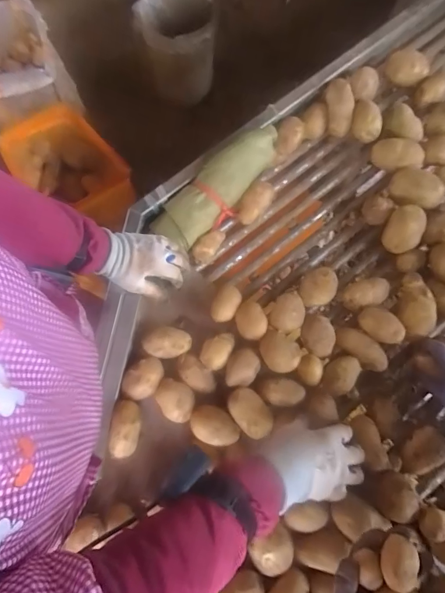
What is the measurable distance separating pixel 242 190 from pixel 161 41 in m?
1.188

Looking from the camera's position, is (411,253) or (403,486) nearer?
(403,486)

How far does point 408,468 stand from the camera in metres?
0.550

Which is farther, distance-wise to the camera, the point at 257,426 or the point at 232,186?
the point at 232,186

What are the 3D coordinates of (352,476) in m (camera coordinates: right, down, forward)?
(0.167, 0.232, 0.484)

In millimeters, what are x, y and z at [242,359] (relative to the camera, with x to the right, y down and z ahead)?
(31, 100, 586)

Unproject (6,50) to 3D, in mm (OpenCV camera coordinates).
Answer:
(-614, -696, 1066)

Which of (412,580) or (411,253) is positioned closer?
(412,580)

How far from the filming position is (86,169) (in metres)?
1.004

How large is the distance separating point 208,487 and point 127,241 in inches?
14.77

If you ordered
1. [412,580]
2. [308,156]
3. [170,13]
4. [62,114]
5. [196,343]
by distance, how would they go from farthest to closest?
[170,13]
[62,114]
[308,156]
[196,343]
[412,580]

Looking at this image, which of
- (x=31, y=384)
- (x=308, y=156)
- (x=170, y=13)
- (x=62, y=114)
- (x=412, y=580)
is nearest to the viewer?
(x=31, y=384)

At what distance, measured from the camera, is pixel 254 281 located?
0.684 meters

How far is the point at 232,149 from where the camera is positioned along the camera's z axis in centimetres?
64.6

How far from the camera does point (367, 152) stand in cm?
71.5

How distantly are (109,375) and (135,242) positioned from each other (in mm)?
211

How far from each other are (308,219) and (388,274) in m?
0.169

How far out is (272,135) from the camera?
678mm

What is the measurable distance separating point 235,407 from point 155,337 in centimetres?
16.4

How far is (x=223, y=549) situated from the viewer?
342mm

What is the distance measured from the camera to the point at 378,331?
0.593m

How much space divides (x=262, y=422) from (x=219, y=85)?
1722 mm

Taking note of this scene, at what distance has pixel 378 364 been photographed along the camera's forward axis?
1.930ft
